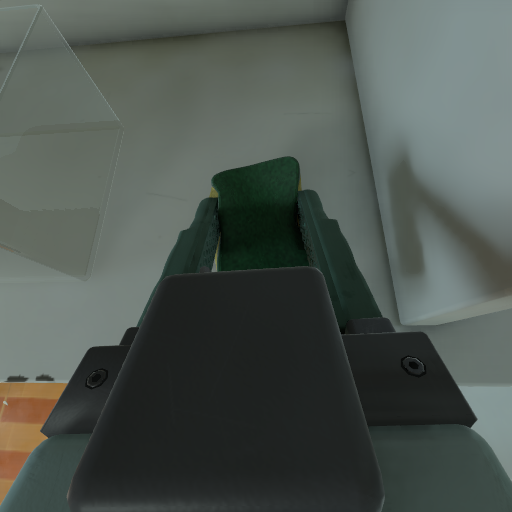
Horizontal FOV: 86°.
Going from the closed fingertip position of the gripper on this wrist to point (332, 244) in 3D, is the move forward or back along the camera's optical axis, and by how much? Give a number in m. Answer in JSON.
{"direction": "back", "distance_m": 0.056}

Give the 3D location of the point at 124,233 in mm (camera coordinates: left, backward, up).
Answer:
(119, -248, 20)

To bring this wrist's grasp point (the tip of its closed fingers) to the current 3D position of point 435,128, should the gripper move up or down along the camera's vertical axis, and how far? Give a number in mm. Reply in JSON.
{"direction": "up", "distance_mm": 39}

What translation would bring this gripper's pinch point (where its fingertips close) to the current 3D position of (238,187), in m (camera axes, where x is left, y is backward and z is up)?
(0.012, 0.008, 0.009)

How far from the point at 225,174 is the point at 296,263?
65 millimetres

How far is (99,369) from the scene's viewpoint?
6.2cm

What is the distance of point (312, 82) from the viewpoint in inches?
11.59

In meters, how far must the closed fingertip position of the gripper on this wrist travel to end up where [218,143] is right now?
0.143

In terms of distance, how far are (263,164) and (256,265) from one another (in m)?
0.061

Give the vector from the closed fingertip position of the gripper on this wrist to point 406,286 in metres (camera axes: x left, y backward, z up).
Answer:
(-0.101, -0.021, -0.051)

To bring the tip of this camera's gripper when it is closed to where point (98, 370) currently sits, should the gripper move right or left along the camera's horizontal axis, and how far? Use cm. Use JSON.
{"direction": "left", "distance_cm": 3.7}

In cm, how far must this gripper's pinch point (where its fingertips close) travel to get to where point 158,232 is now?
11.9

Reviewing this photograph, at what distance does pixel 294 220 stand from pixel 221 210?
0.135ft

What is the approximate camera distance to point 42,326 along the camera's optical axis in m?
0.223

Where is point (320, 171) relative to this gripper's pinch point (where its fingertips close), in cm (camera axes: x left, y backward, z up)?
(-5.8, -8.7, 4.8)

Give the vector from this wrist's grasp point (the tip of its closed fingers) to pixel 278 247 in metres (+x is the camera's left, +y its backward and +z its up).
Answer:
(-0.011, 0.014, -0.025)

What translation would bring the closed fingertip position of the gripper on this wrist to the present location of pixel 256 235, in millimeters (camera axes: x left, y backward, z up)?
(2, 13, -18)

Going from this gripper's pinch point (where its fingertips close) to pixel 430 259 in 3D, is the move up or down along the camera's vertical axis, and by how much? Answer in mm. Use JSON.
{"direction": "down", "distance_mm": 32}

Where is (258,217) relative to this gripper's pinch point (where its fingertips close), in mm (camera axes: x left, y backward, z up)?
(0, 10, -8)

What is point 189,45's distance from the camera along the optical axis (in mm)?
334
